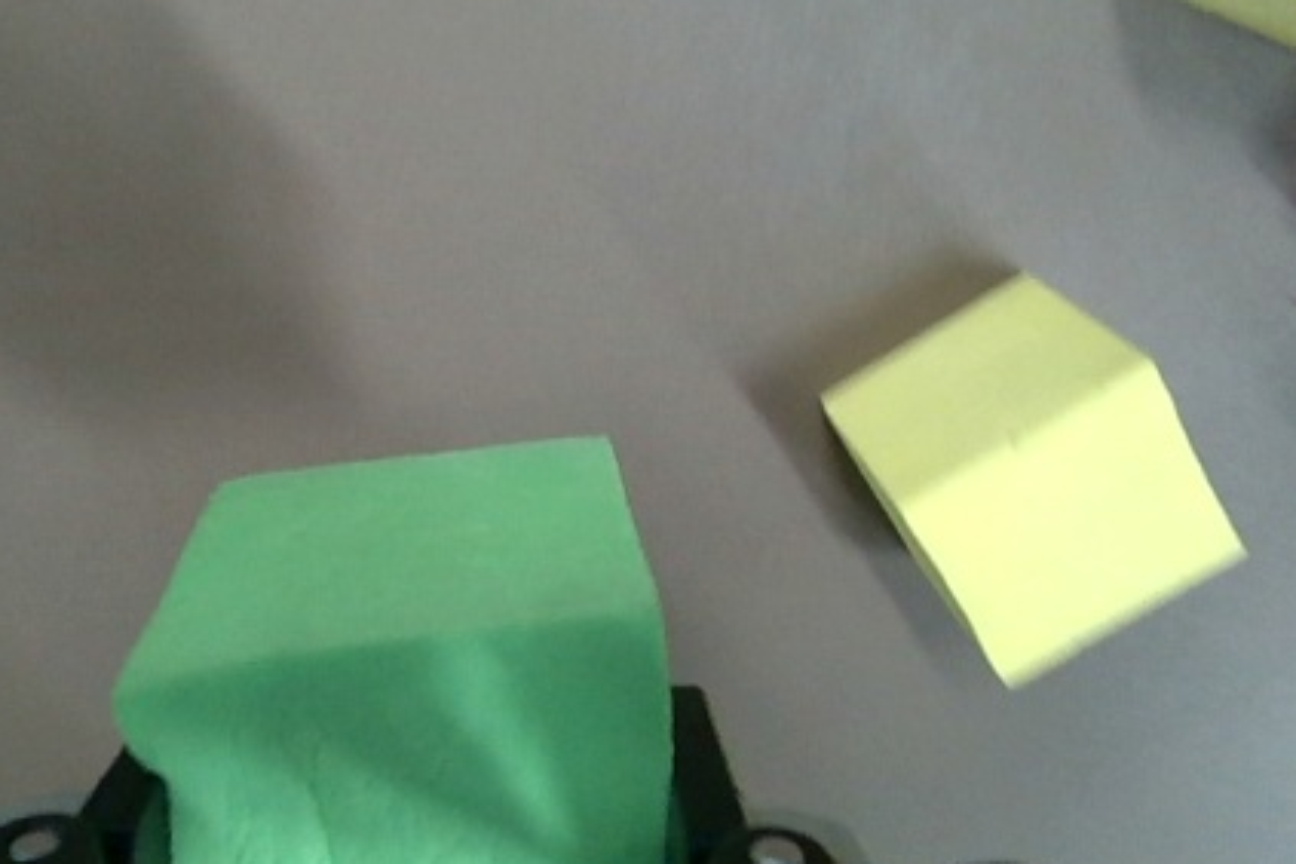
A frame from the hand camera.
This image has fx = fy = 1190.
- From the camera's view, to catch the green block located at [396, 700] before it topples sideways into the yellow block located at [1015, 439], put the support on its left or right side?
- Right
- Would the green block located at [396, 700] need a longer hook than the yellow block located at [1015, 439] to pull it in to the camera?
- No
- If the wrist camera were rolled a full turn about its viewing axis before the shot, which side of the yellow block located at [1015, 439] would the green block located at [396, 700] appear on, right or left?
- Left
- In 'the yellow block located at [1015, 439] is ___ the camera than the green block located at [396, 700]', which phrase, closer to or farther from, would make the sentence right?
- Farther from
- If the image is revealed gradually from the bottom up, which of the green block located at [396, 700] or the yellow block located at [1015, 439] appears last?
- The yellow block
